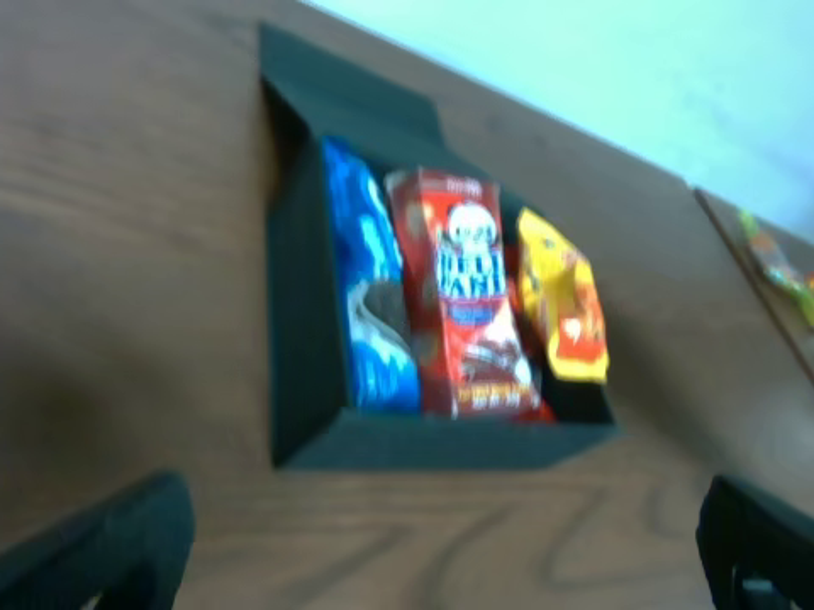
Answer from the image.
1. For this frame, decide whether the end effector is aligned with the yellow snack packet located at (557, 285) to within 5 cm. Reply YES or NO.
NO
2. How much more must the gripper move forward for its fingers to be level with the blue packet located at (387, 390) (centimetres)?
about 14.4 cm
3. Tool tip moves 40 cm along its heading. Still short of the yellow snack packet located at (557, 285) afterwards? Reply YES or NO.
NO
4. Operator question: is the blue packet located at (387, 390) on the right of the gripper? Reply YES or NO.
NO
